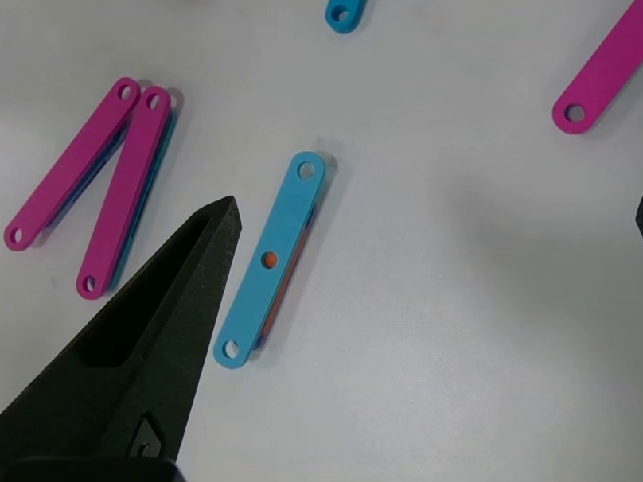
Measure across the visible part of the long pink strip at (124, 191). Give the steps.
Physical size ≈ 12.8 cm
Edges: (88, 298), (160, 87)
Apparent size = √((160 − 88)² + (298 − 87)²) = 223 px
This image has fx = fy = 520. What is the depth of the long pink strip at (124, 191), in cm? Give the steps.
Distance = focal length × physical size ÷ apparent size = 520 × 12.8 ÷ 223 = 29.8 cm
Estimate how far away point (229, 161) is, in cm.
29.3
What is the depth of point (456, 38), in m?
0.267
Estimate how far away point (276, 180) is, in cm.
28.4
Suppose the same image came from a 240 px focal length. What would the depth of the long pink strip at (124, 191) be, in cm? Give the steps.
Distance = focal length × physical size ÷ apparent size = 240 × 12.8 ÷ 223 = 13.8 cm
